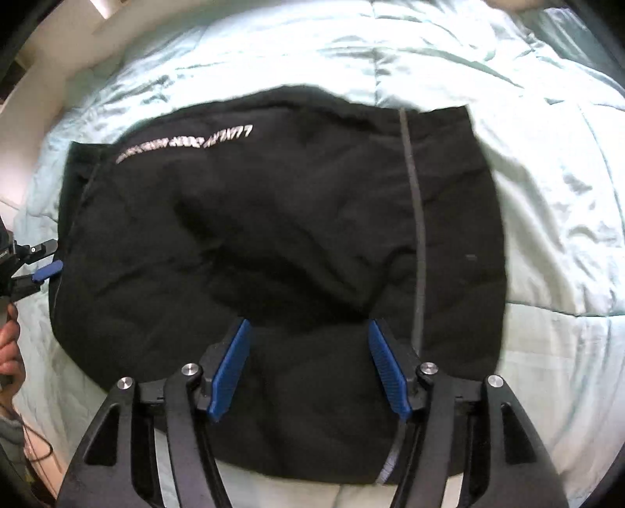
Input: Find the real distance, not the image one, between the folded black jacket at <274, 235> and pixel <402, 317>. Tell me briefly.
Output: approx 3.4 in
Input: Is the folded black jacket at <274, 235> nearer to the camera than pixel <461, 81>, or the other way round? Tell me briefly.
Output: I'd say the folded black jacket at <274, 235>.
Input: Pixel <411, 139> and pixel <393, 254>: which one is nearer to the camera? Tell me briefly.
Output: Pixel <393, 254> is closer.
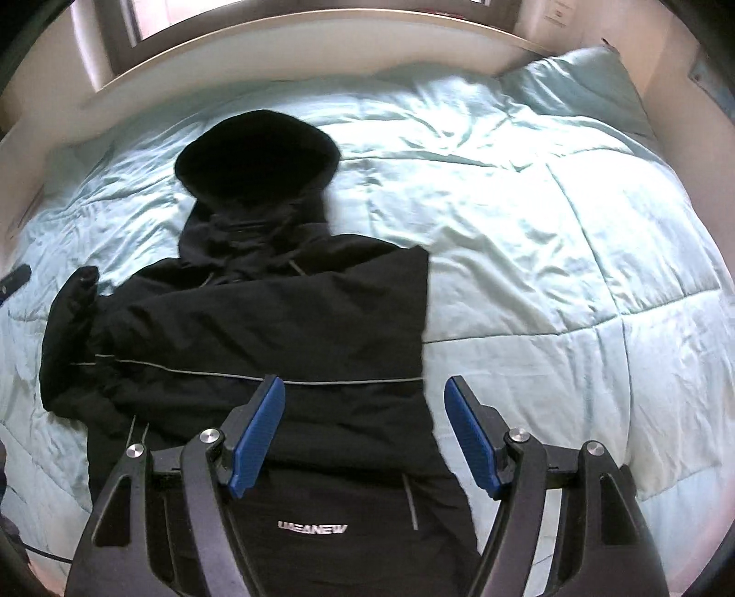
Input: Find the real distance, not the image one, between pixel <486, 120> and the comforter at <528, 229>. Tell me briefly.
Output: approx 12.5 in
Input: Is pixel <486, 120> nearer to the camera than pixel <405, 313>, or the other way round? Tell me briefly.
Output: I'd say pixel <405, 313>.
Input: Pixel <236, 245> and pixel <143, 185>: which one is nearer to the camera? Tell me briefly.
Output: Pixel <236, 245> is closer.
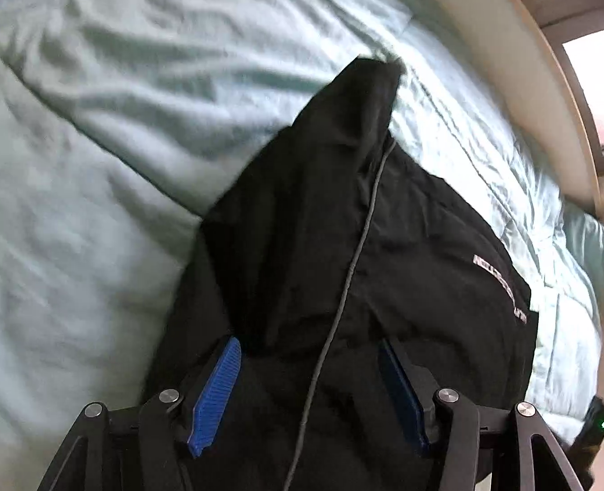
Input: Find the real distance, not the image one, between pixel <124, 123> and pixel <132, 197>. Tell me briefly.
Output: approx 2.3 in
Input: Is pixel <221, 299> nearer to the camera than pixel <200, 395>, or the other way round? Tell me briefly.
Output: I'd say pixel <200, 395>.
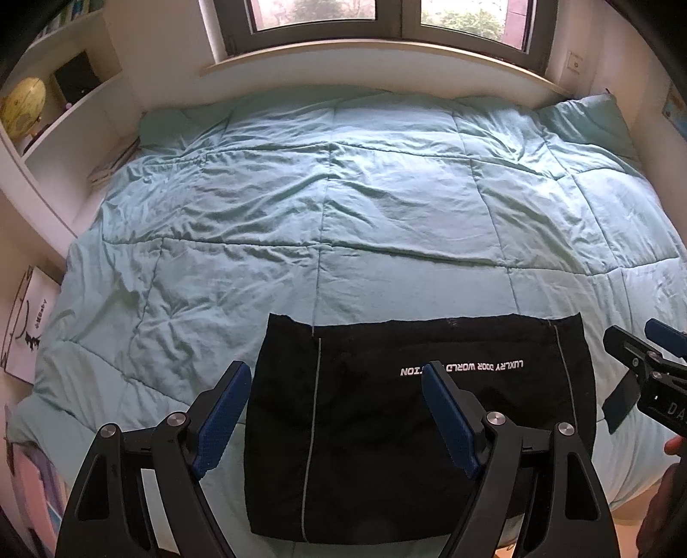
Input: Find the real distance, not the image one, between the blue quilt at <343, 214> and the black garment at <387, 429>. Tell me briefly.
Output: approx 16.5 in
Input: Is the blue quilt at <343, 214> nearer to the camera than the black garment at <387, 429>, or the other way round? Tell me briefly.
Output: I'd say the black garment.
